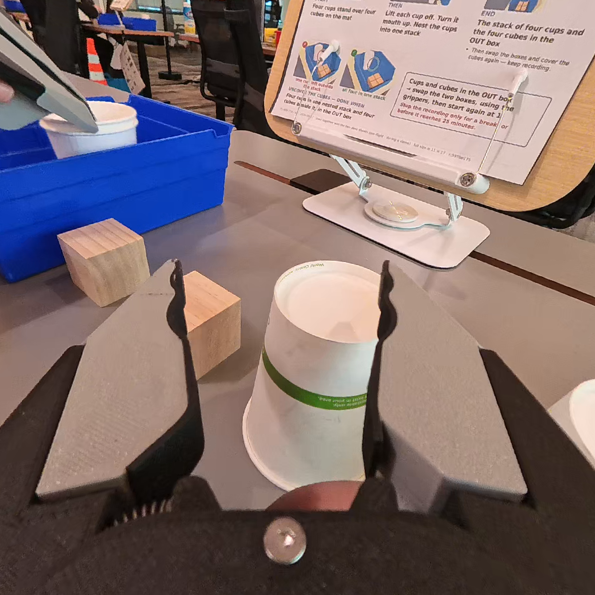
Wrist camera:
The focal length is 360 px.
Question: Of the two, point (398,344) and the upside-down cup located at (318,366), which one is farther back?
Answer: the upside-down cup located at (318,366)

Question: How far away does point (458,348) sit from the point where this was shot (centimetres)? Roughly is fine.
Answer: 9 centimetres

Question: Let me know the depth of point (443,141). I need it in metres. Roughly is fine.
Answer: 0.34 metres

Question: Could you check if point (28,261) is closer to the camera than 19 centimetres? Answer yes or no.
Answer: no

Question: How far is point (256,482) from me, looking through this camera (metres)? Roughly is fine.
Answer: 0.21 metres

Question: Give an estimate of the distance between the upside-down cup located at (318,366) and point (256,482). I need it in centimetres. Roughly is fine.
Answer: 10 centimetres

